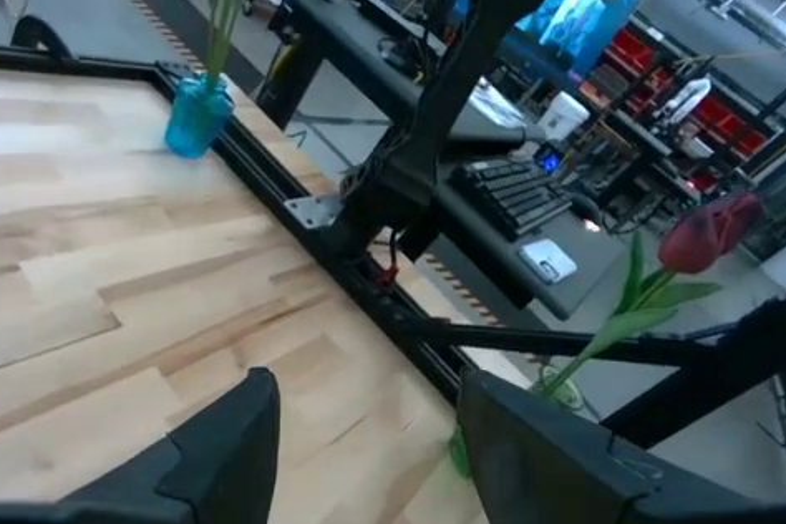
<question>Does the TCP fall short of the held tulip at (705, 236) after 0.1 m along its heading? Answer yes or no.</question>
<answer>Yes</answer>
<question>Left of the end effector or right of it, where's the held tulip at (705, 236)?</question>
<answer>Right</answer>
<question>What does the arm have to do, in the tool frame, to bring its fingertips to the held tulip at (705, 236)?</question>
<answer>0.228 m to the right, then 0.023 m down, then 0.232 m forward</answer>
